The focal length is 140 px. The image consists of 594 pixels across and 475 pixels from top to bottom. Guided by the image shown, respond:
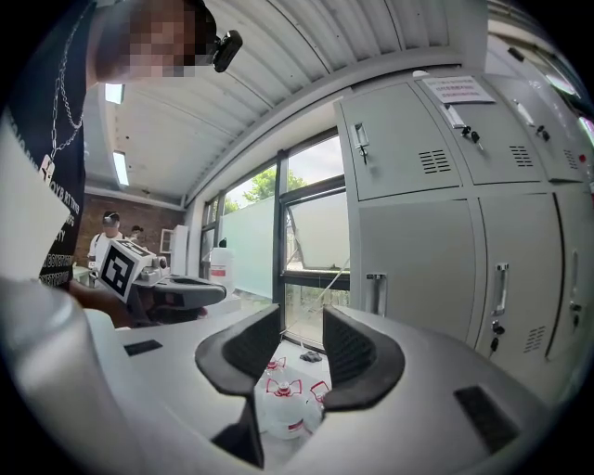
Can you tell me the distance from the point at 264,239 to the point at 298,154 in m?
1.146

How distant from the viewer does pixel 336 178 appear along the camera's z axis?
1158 mm

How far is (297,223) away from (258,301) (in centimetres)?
114.0

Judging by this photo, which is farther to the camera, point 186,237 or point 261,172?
point 186,237

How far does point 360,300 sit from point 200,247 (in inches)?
144.04

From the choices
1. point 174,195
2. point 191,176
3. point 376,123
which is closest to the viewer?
point 376,123

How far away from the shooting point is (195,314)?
0.190 meters

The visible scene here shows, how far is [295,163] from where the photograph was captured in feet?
5.225

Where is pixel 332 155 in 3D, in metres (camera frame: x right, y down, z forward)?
(0.351, -0.825, 1.303)

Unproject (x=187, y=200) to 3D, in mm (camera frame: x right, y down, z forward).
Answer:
(-3013, -946, 3172)

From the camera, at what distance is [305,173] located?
58.43 inches

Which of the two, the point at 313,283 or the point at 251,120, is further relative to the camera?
the point at 251,120

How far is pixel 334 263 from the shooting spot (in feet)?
4.053

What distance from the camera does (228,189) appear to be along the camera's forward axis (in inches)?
97.44

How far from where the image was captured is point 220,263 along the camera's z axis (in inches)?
48.42

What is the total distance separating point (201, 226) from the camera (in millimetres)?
3020

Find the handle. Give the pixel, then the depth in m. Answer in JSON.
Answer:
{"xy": [374, 293], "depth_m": 0.267}

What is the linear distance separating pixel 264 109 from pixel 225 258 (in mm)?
1741
